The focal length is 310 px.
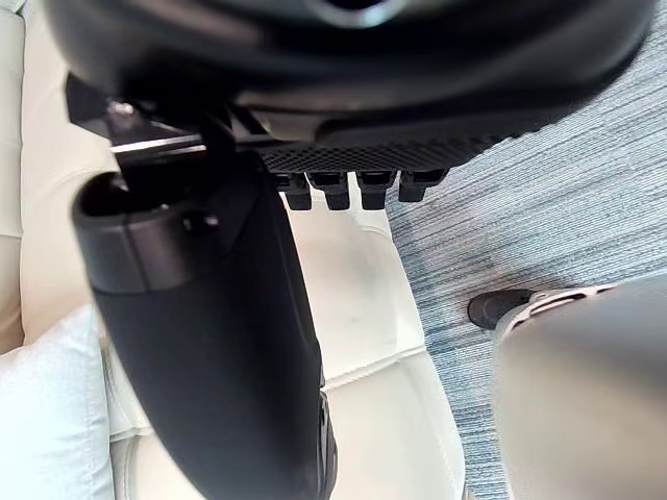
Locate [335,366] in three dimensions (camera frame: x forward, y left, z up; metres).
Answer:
(0.273, 0.006, -0.098)

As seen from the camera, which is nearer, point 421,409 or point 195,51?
point 195,51

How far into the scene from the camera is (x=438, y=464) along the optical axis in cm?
33.5

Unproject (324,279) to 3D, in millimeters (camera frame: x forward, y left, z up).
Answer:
(298, 16, -24)

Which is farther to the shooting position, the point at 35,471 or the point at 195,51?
the point at 35,471

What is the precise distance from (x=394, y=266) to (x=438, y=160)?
40.7cm

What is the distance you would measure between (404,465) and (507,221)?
0.43m

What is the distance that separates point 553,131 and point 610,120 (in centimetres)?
7.9

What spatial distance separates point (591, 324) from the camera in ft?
0.46

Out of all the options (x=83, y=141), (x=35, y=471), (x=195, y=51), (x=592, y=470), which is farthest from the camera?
(x=83, y=141)

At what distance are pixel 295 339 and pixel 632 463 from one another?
168mm

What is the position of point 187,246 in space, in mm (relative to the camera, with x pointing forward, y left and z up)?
(46, 23, 1)

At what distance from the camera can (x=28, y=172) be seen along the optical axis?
51.4 cm

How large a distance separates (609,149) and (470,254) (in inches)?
10.42

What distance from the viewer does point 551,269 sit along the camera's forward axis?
510 millimetres

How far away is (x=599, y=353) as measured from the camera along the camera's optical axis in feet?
0.41

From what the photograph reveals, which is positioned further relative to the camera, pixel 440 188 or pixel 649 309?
pixel 440 188

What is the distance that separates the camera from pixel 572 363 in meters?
0.13

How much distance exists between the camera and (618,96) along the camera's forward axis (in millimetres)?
496

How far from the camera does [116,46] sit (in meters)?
0.04

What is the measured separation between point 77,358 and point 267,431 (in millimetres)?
372

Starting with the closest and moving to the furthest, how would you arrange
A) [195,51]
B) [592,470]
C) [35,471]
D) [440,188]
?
[195,51] → [592,470] → [35,471] → [440,188]

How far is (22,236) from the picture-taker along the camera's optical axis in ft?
1.60
